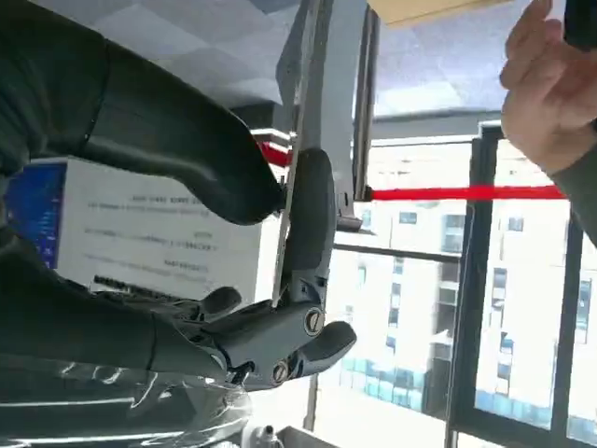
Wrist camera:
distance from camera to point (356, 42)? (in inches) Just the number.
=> 54.4
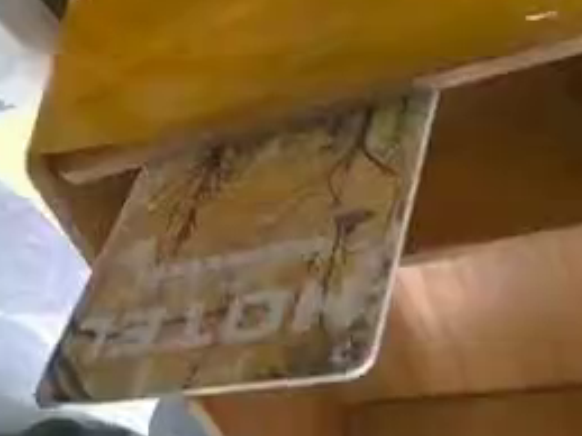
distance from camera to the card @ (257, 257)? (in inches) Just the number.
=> 5.3
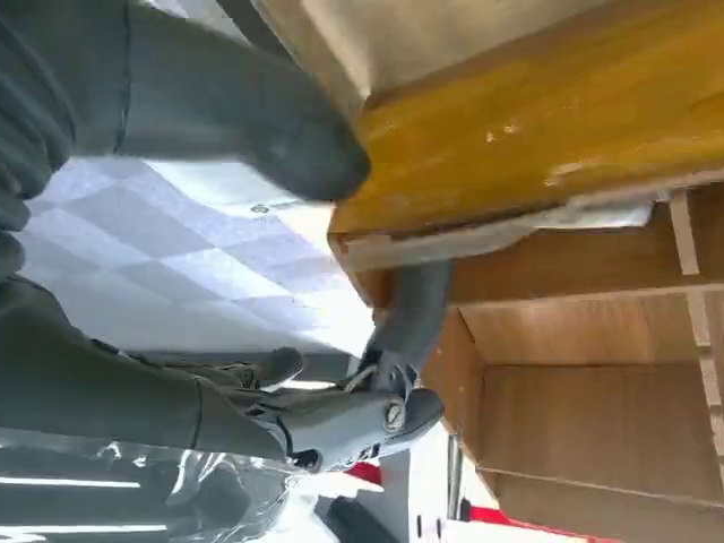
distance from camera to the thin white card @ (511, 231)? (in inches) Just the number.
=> 5.1
